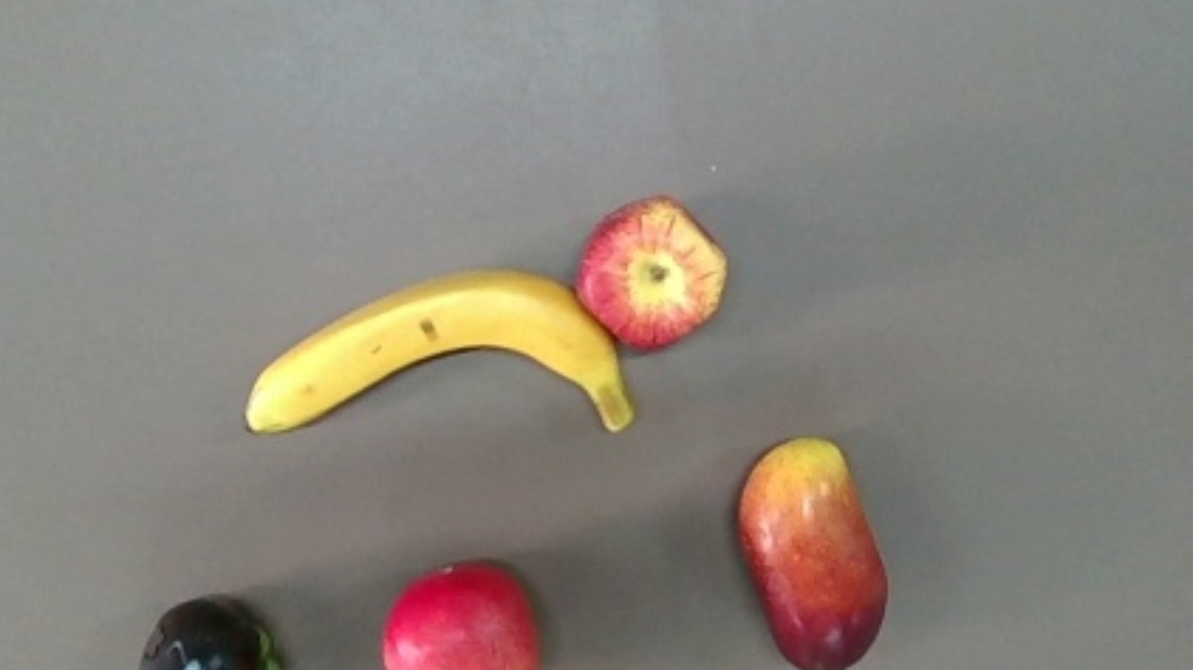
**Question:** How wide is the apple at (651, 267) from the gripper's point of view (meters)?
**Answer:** Maybe 0.066 m.

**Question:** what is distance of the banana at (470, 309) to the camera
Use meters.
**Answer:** Its depth is about 0.518 m.

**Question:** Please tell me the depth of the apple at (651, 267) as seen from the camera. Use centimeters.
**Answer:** Looks like 49.4 cm.

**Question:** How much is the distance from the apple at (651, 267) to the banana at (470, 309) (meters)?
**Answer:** That's roughly 0.089 m.

